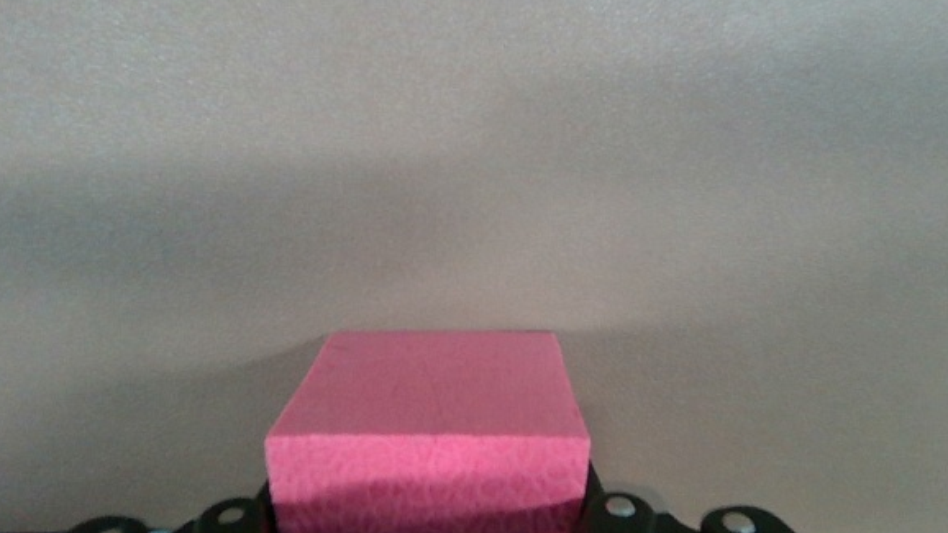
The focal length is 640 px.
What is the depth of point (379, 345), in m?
0.16
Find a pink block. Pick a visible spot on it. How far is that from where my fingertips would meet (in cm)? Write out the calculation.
Where the fingertips would meet: at (441, 443), depth ≈ 16.4 cm
Pink block: at (425, 451), depth ≈ 11.0 cm
Ahead = object depth - fingertip depth = 11.0 - 16.4 = -5.4 cm
Right of the fingertips ≈ 0.1 cm
Down from the fingertips ≈ -1.8 cm
Straight-line distance = sqrt(ahead^2 + right^2 + down^2) = sqrt((-5.4)^2 + 0.1^2 + (-1.8)^2) = 5.7 cm
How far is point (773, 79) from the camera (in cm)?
16.0
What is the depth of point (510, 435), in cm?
11.0
